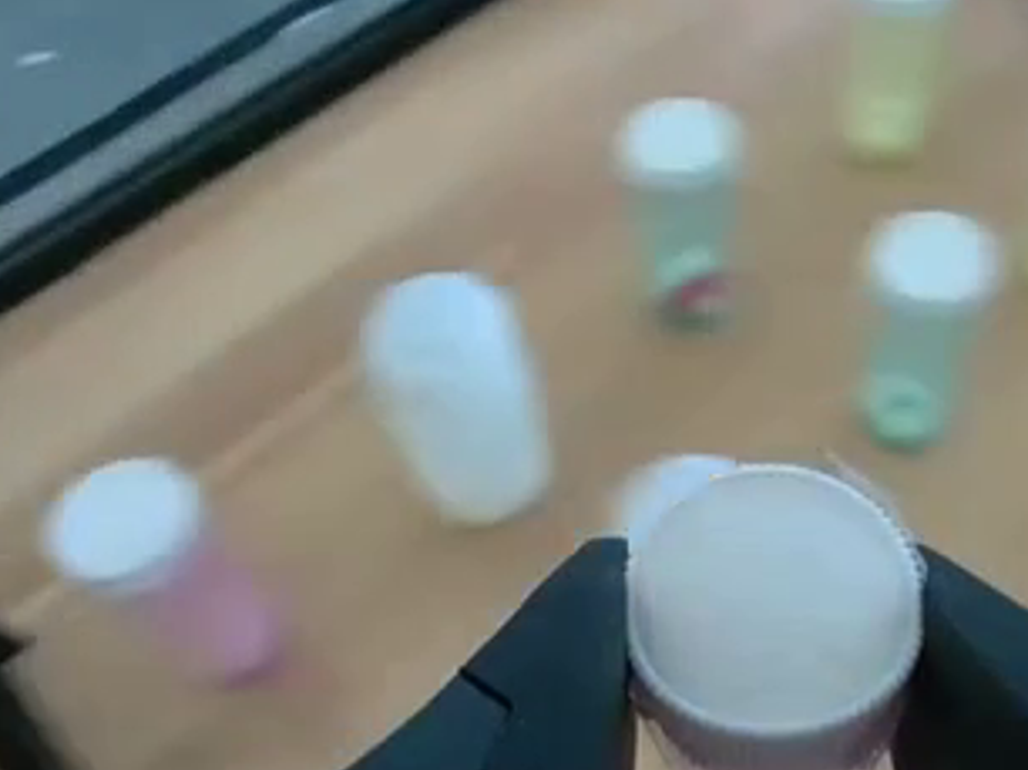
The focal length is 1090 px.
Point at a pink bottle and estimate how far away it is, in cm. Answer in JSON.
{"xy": [129, 539], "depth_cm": 20.5}
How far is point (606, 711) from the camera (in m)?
0.07
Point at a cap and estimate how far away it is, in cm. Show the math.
Position in the image: (680, 136)
Opposite edges: (616, 144), (740, 144)
Size in the image = 740 − 616 = 124 px
Real size ≈ 3.0 cm
Depth = focal length × real size ÷ size in the image = 1090 × 3.0 ÷ 124 = 26.4 cm
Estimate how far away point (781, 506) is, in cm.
9.8
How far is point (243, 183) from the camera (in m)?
0.55
